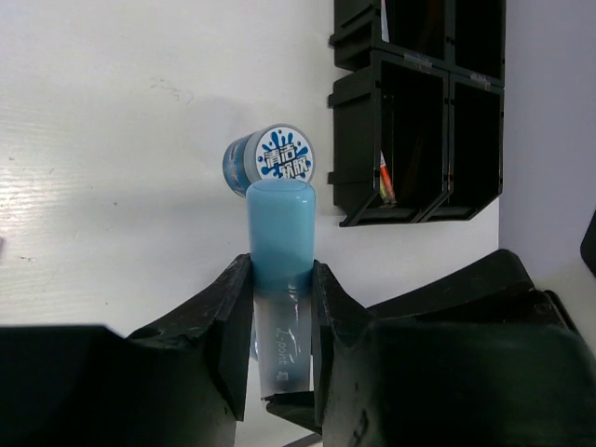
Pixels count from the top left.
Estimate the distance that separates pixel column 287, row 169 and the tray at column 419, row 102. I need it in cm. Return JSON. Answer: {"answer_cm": 22.6}
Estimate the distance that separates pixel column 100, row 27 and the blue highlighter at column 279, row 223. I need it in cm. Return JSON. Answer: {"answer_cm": 28.4}
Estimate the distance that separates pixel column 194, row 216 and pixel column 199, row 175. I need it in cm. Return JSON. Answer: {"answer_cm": 3.9}
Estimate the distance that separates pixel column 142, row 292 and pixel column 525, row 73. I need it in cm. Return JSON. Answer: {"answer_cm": 68.4}
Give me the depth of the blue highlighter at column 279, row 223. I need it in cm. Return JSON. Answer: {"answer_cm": 12.7}
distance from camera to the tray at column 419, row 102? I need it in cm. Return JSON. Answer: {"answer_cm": 44.5}
